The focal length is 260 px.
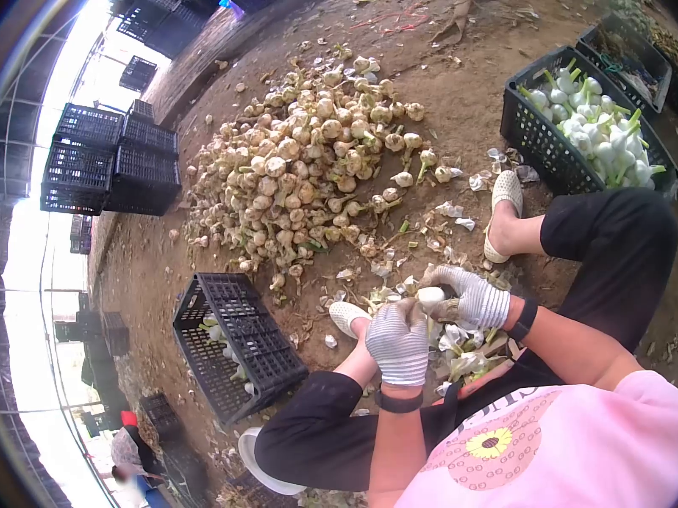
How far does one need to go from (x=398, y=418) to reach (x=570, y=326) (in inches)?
10.54

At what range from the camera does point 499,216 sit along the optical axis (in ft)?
1.65

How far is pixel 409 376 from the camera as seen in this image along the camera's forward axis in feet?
0.99

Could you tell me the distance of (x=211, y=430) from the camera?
3.493 feet

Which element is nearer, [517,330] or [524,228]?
[517,330]

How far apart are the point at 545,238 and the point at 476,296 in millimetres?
203

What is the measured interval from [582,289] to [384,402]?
332 millimetres

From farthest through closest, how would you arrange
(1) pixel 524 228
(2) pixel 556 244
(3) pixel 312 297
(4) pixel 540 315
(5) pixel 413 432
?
(3) pixel 312 297, (1) pixel 524 228, (2) pixel 556 244, (5) pixel 413 432, (4) pixel 540 315

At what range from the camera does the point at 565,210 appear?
30.1 cm

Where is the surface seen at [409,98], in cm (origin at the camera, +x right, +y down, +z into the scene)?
(20.9, -49.0, 68.6)

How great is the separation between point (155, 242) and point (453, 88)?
1.78 meters

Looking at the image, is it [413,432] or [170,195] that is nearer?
[413,432]

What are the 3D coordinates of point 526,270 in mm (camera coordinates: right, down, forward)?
(466, 39, 527)

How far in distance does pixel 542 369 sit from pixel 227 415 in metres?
0.86

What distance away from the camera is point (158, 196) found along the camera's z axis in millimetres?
1192

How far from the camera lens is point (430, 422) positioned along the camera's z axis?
1.189ft

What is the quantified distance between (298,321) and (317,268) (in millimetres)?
183

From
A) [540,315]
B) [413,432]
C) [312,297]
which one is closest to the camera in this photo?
[540,315]

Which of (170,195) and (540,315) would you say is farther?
(170,195)

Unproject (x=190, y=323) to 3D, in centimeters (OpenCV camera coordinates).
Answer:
(-56.5, 25.7, 83.9)

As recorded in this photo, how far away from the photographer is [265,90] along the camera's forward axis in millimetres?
979

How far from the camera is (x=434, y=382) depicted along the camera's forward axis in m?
0.60

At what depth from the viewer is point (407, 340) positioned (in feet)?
0.99
